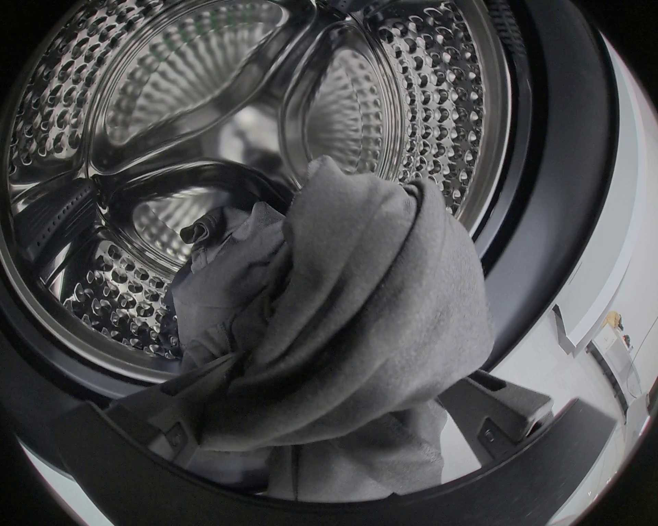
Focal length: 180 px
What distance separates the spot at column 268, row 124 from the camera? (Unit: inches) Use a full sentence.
The camera sees the spot at column 268, row 124 at a depth of 7 in.
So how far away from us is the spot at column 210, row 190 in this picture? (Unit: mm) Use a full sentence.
The z-distance from the camera to the spot at column 210, row 190 is 200 mm.
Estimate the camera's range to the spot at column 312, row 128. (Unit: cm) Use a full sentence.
The spot at column 312, row 128 has a depth from the camera of 21 cm.
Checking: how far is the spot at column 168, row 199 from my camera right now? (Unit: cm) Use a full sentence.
The z-distance from the camera to the spot at column 168, row 199 is 19 cm.
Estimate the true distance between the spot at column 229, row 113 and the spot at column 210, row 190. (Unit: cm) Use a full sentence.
The real-world distance between the spot at column 229, row 113 and the spot at column 210, row 190 is approximately 10 cm.
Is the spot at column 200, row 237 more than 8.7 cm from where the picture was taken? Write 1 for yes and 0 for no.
1
